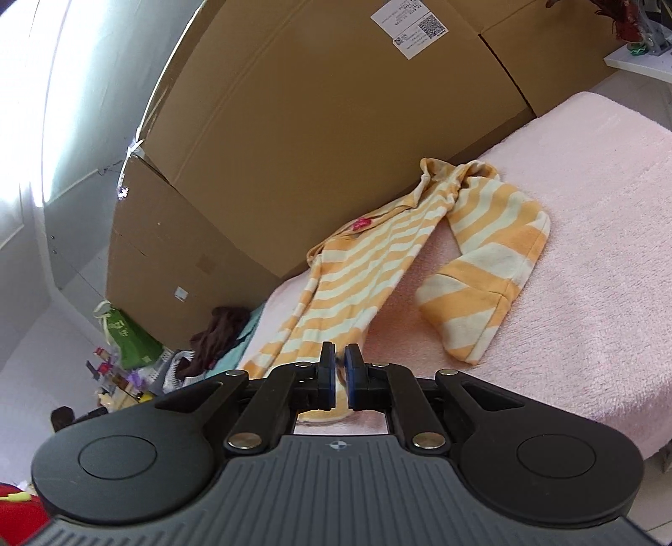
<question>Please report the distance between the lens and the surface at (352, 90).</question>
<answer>It's roughly 15.7 inches from the lens.</answer>
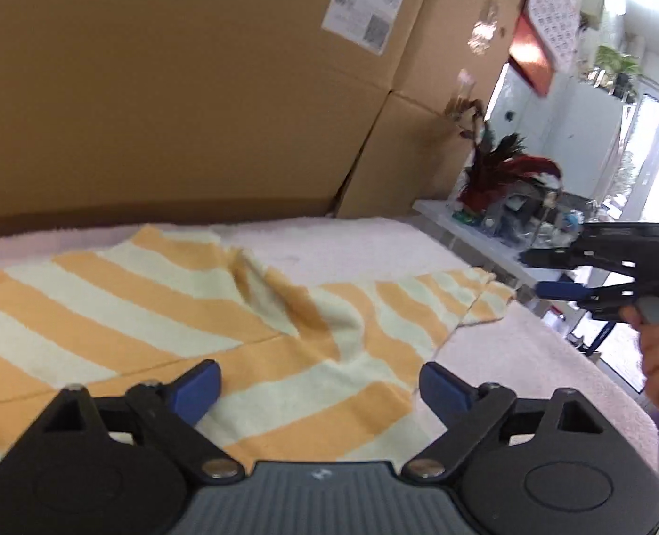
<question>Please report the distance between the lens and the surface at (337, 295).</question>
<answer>It's roughly 8.5 inches from the lens.</answer>
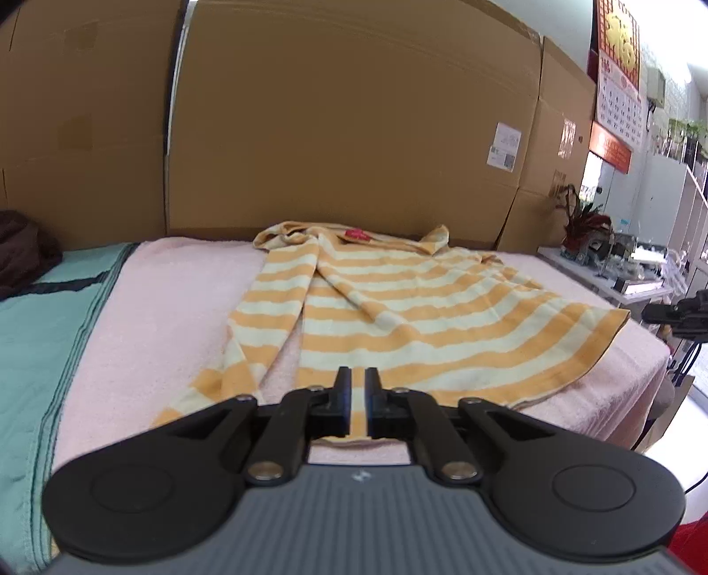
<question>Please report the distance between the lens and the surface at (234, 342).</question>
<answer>It's roughly 9.5 inches from the lens.</answer>
